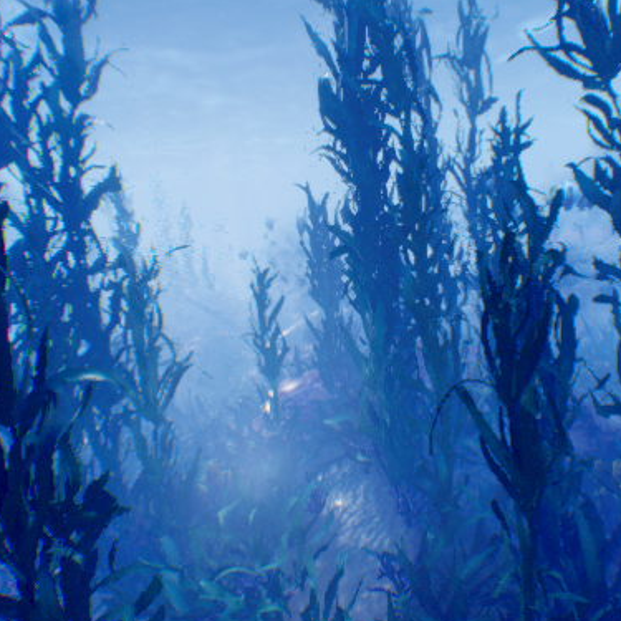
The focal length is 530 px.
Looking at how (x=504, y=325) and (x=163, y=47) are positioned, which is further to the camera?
(x=163, y=47)

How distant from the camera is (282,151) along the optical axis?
52150 mm

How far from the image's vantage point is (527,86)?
114ft

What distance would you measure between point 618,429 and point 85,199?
8267mm

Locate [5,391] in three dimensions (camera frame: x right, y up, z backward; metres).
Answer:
(-1.85, -0.46, -3.56)

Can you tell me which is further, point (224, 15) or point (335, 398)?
point (224, 15)

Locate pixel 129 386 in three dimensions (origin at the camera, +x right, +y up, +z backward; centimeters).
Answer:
(-214, -86, -682)

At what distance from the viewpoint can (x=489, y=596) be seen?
5210 mm

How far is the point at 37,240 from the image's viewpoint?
6064 millimetres

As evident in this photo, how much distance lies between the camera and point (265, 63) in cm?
2478

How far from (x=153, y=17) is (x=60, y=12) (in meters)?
13.7

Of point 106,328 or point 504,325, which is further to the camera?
point 106,328

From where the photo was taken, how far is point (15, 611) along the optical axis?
12.5 ft

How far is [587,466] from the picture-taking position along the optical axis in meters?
5.25

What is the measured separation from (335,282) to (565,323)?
5961mm

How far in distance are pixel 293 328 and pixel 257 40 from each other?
1258 cm

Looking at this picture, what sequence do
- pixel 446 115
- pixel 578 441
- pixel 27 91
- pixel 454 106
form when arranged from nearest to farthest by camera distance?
pixel 27 91, pixel 578 441, pixel 454 106, pixel 446 115

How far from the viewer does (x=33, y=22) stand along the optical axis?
6919mm

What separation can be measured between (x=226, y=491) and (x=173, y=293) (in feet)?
57.6

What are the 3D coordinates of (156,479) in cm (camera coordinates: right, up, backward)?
(-188, -205, -719)

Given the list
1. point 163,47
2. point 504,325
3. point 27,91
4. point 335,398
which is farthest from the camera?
point 163,47

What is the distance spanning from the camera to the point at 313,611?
5462 millimetres

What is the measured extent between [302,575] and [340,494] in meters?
1.82
